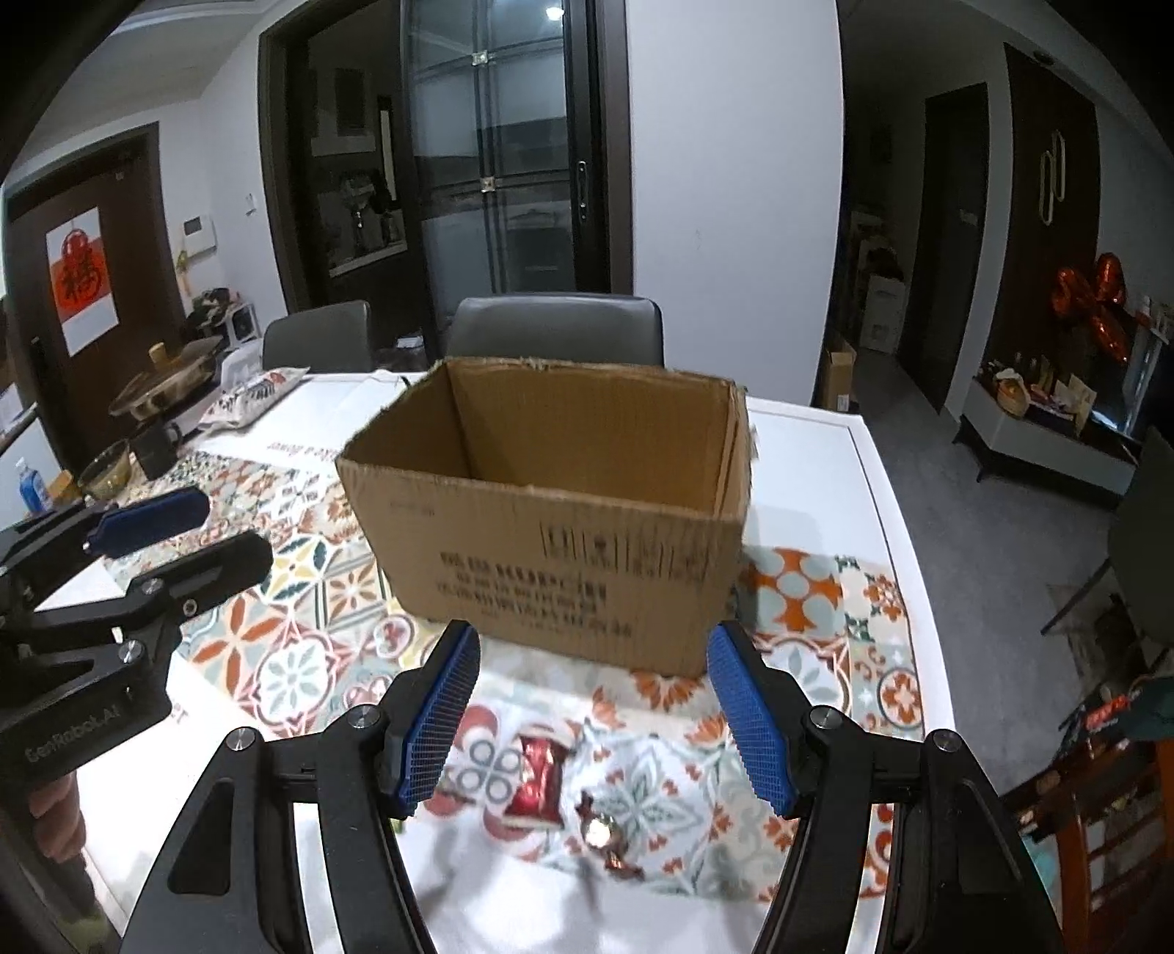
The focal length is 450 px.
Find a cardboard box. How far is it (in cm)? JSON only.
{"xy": [552, 505], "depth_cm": 20.4}
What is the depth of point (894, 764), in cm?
6.3
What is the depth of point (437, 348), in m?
1.669
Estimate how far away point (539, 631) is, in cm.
28.8
